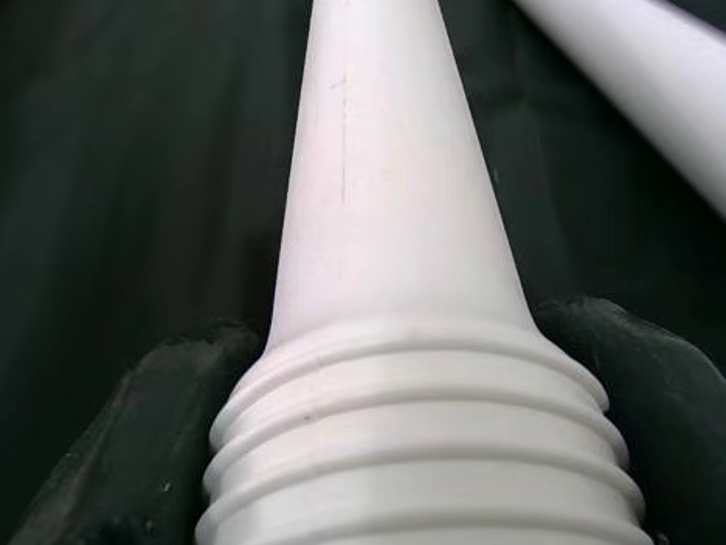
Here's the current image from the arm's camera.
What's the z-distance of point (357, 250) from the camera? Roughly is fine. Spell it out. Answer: eight centimetres
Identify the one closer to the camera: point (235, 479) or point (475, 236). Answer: point (235, 479)
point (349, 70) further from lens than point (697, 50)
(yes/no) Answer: no
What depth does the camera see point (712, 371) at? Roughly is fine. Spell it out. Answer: seven centimetres
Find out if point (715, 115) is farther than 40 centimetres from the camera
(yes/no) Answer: no
